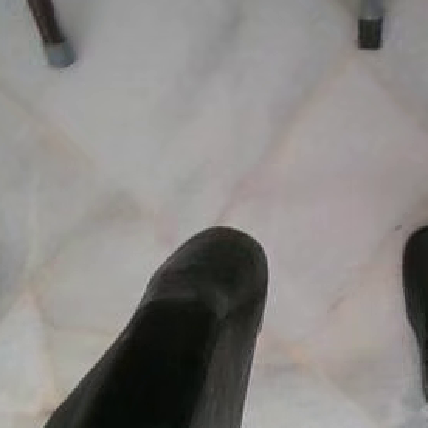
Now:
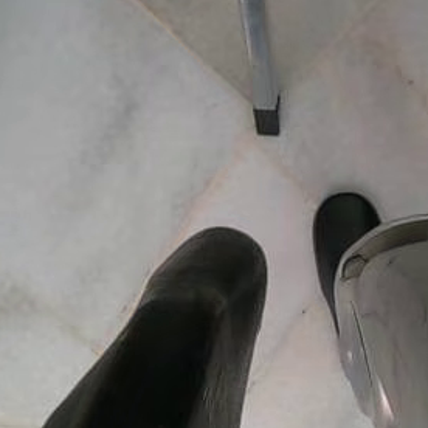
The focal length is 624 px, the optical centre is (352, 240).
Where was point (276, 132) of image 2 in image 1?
[378, 45]
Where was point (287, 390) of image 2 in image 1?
[378, 304]
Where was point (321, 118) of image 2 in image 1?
[422, 33]
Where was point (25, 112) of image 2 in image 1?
[137, 22]
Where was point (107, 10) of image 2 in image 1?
out of view
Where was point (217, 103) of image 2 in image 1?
[321, 16]
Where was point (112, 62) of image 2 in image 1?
out of view
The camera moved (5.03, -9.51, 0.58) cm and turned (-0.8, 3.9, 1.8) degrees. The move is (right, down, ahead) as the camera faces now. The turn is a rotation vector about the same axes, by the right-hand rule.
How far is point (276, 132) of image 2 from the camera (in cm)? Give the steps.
Same point in image 1: (378, 45)
Lens distortion: small
Without the rotation = (378, 45) rotated by (0.8, -3.9, -1.8) degrees = (329, 35)
Shift in y = 35 - 132 = -97 px
Pixels from centre = 35 - 240 = -205 px
Depth = (focal length * move down - pixels from centre * move ahead) / shift = (624 * (-9.51) - (-205) * 0.58) / (-97) = (-5934.24 - (-118.9)) / (-97) = -5815.34 / (-97) = 60.0 cm
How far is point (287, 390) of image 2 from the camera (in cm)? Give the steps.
Same point in image 1: (378, 304)
Lens distortion: small
Without the rotation = (378, 304) rotated by (0.8, -3.9, -1.8) degrees = (337, 295)
Shift in y = 295 - 390 = -95 px
Pixels from centre = 295 - 240 = 55 px
Depth = (focal length * move down - pixels from centre * move ahead) / shift = (624 * (-9.51) - 55 * 0.58) / (-95) = (-5934.24 - 31.9) / (-95) = -5966.14 / (-95) = 62.8 cm
